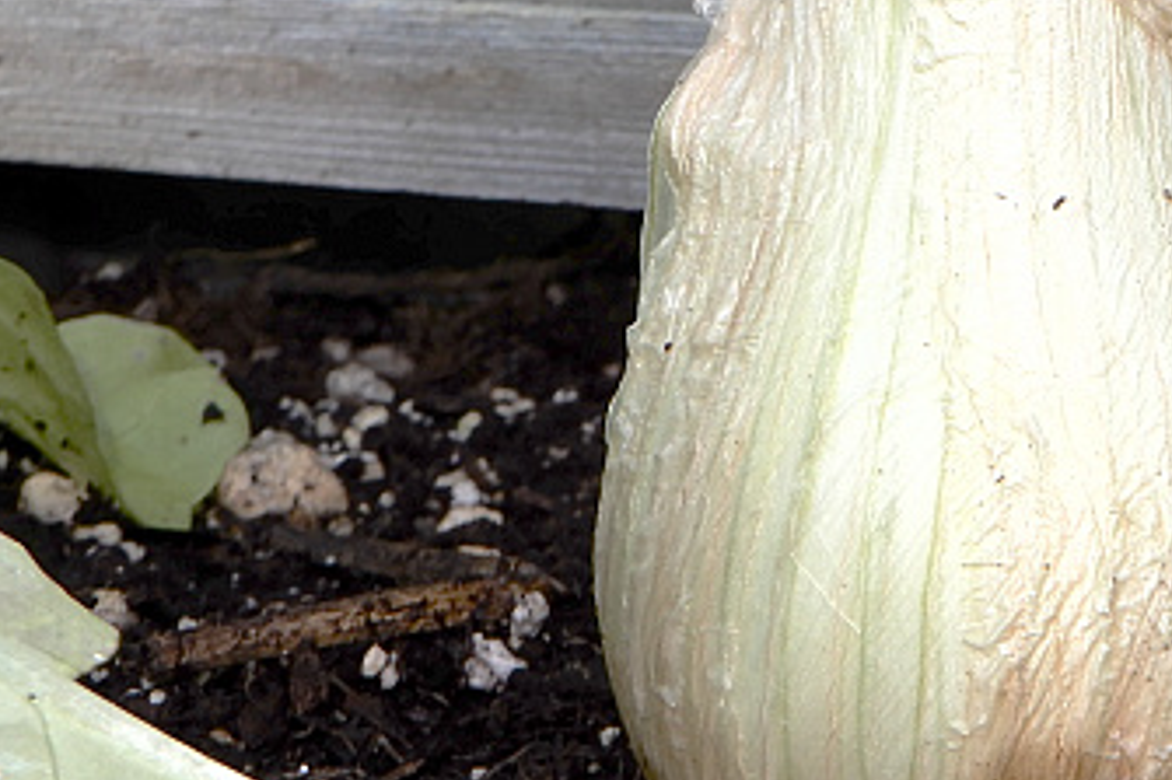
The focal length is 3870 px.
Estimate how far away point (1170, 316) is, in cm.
30.9
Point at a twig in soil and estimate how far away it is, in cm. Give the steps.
Pixel: (344, 624)
Edge pixels: (152, 655), (533, 589)
Apparent span = sqrt((533 - 152)^2 + (655 - 589)^2) = 387 px
Actual span: about 3.7 cm
Distance = focal length * actual span / apparent span = 3870 * 3.7 / 387 = 37.0 cm
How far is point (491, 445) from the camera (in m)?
0.420
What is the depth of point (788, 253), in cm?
31.3
